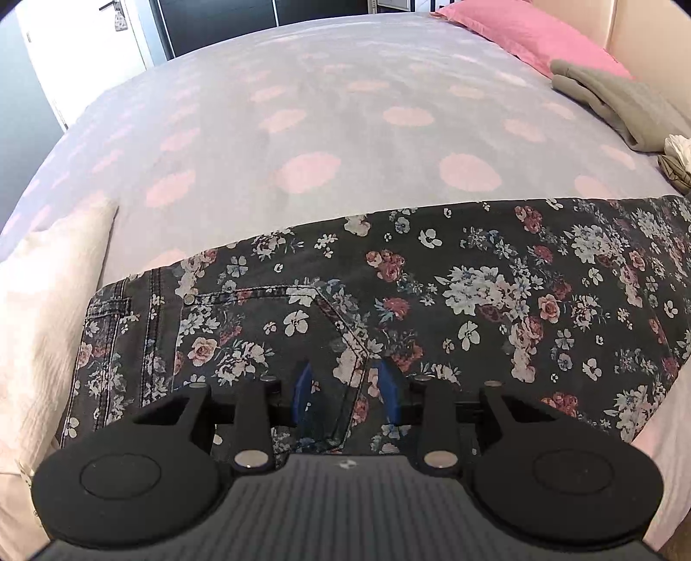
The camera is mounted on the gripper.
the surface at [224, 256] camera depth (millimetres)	224
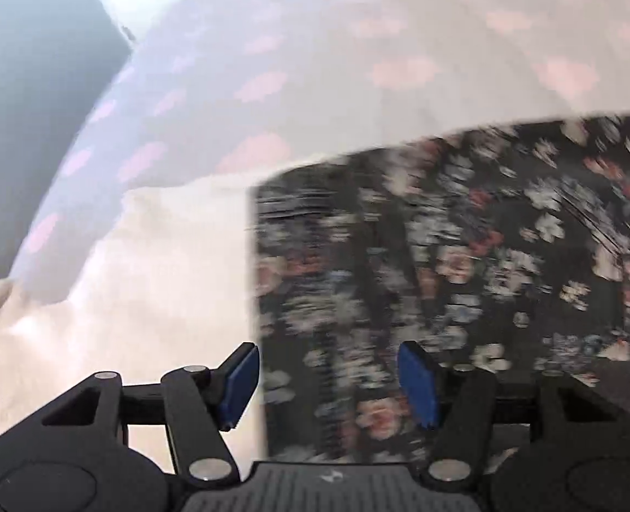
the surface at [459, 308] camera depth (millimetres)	194
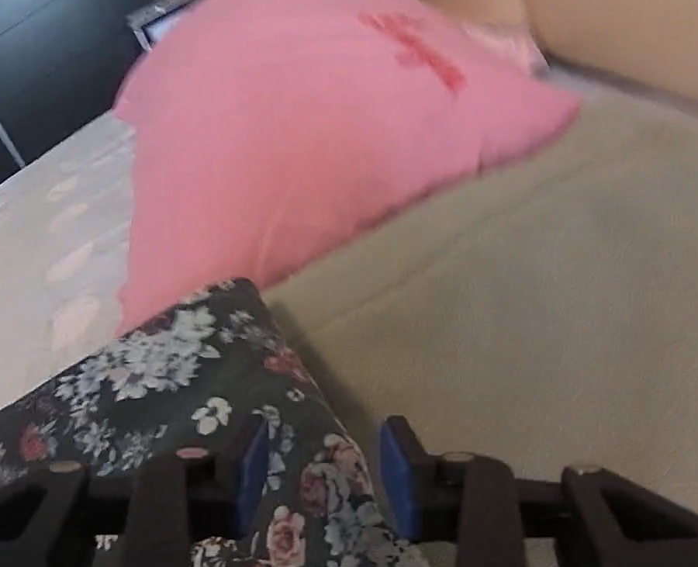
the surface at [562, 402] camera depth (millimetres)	214
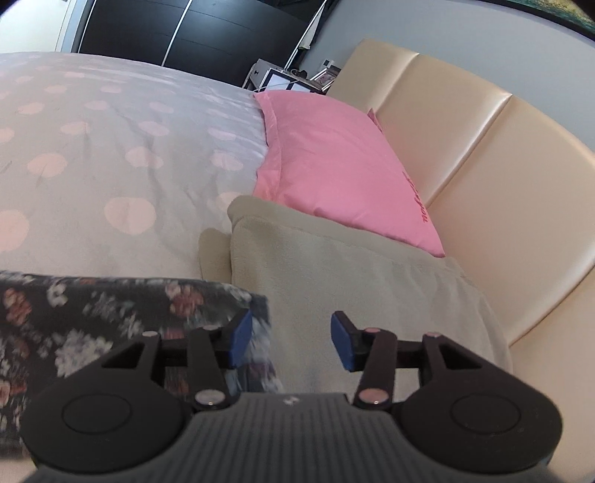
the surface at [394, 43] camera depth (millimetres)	881
